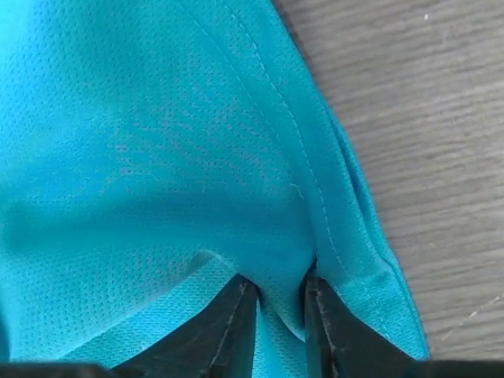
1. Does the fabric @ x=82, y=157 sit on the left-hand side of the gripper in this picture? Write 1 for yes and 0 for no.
1
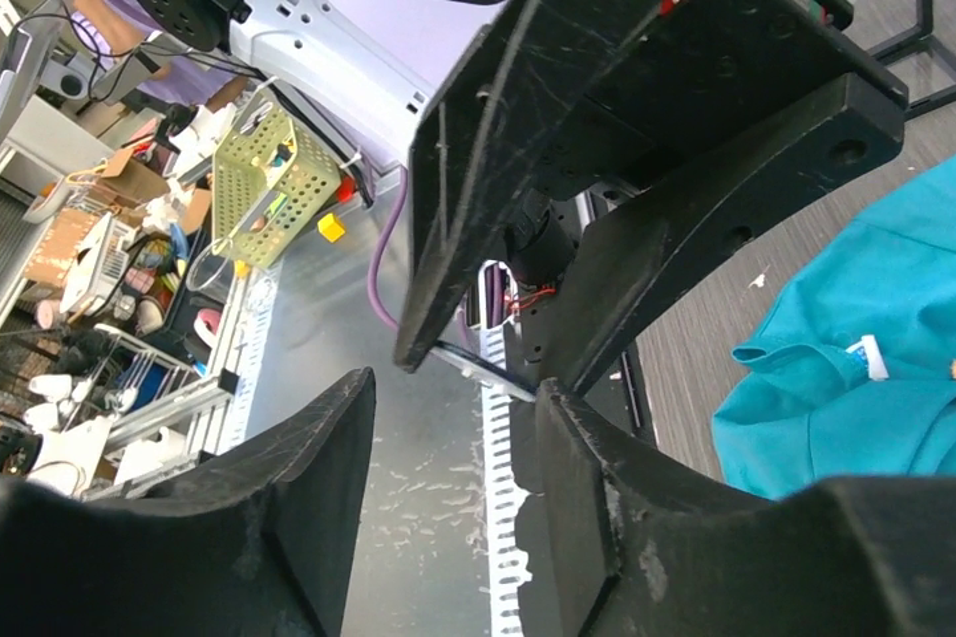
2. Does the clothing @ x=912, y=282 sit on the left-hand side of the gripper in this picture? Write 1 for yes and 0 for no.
0
